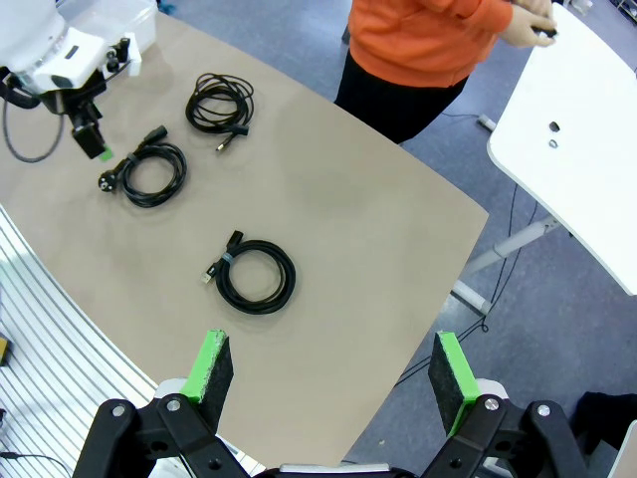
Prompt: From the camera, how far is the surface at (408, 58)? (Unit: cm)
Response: 65.4 cm.

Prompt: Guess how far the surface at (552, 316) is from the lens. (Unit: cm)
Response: 157.1 cm.

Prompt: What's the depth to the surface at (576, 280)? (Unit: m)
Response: 1.654 m.

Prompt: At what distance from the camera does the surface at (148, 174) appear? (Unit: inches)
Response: 23.4 in.

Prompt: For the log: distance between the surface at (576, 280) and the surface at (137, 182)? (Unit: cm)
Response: 208.2 cm.

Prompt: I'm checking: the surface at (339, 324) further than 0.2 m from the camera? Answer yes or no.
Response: Yes.

